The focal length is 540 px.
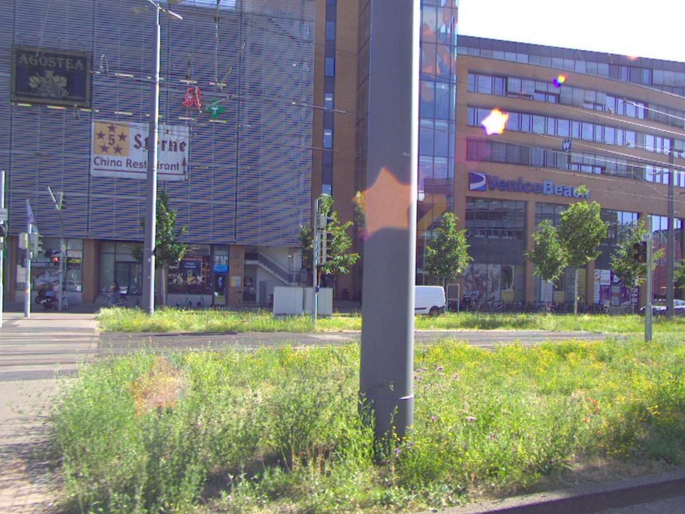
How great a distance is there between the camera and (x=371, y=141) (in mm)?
4596

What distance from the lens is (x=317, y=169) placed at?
1926 inches

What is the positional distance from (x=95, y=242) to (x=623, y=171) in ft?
174

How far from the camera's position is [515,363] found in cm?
961

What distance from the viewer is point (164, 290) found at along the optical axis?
39.8 meters

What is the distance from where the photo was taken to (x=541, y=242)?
44.0 metres

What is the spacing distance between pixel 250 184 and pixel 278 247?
561cm

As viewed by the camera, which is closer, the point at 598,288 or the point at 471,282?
the point at 471,282

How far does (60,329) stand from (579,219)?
961 inches

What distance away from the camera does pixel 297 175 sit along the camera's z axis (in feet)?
151

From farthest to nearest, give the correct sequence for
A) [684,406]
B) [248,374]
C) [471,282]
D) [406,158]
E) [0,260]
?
[471,282] → [0,260] → [248,374] → [684,406] → [406,158]

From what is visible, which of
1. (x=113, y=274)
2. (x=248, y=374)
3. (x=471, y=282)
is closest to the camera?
(x=248, y=374)

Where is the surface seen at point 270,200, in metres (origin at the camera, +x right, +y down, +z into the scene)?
(-5.62, -4.19, 41.66)

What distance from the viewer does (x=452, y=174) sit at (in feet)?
172

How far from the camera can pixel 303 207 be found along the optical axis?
1907 inches

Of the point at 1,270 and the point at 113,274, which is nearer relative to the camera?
the point at 1,270

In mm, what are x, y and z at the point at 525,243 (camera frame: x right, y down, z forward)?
(17780, -1264, 54829)

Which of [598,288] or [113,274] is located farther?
[598,288]

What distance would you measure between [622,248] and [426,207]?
17.3 meters

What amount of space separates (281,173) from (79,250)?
52.6ft

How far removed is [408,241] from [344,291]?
43959 millimetres

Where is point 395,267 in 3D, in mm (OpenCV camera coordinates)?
(426, 90, 4440)

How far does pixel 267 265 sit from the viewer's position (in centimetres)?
4241
